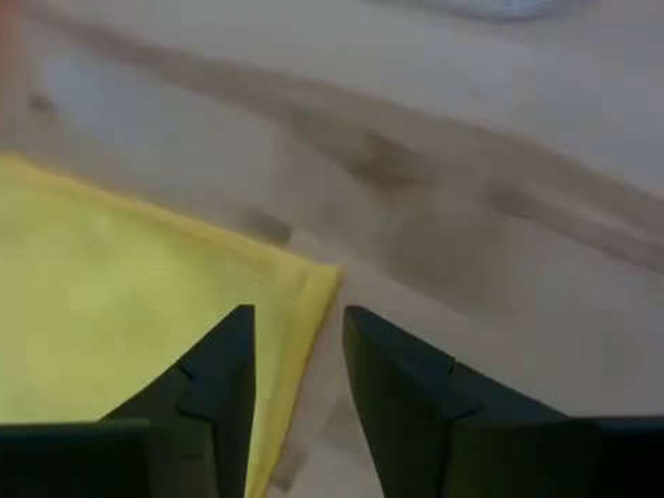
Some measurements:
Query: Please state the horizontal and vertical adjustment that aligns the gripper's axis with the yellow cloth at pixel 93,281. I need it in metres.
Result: 0.090 metres to the left and 0.031 metres down
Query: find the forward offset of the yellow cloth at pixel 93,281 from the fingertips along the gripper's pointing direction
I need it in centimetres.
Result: 9.2 centimetres
